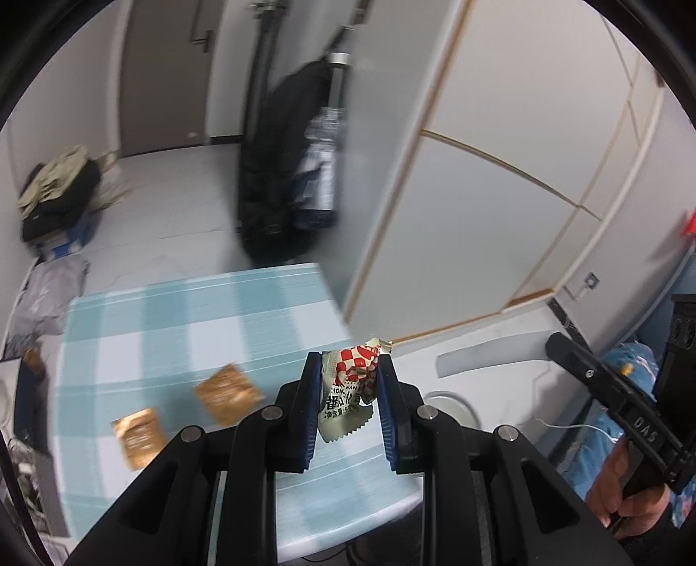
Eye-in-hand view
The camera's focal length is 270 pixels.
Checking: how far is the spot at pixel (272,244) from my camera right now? around 505 mm
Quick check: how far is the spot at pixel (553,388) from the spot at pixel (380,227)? around 1151 mm
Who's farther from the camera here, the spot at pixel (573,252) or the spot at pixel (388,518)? the spot at pixel (573,252)
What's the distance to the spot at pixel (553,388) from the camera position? around 898 mm
